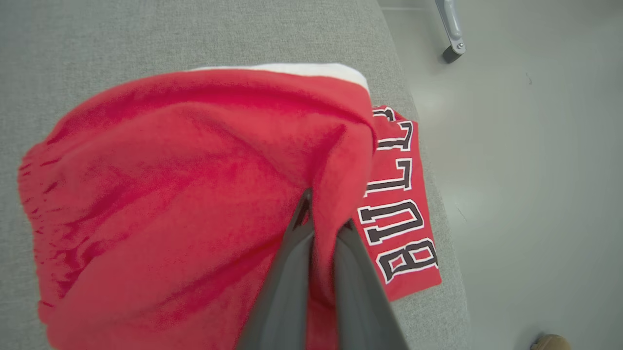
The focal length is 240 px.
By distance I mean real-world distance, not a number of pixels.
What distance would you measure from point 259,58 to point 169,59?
0.228ft

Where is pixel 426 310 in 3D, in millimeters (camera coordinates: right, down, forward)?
(96, 112, 195)

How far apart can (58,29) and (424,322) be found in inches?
14.43

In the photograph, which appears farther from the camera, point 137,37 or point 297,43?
point 297,43

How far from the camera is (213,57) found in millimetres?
192

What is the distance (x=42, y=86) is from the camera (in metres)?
0.157

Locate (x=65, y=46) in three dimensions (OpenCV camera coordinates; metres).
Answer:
(-0.179, -0.094, 0.167)

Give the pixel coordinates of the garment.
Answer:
[194, 194]

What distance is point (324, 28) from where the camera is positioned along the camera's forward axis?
0.233m

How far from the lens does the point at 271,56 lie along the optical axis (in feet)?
0.682

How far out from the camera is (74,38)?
170mm

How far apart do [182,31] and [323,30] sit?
12.6 centimetres

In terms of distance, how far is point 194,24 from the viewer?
19.6 cm

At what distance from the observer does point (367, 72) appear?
231mm

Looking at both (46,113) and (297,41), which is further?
(297,41)

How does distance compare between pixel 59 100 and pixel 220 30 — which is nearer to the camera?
pixel 59 100

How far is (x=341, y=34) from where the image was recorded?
0.237 meters

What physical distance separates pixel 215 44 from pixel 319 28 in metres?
0.100
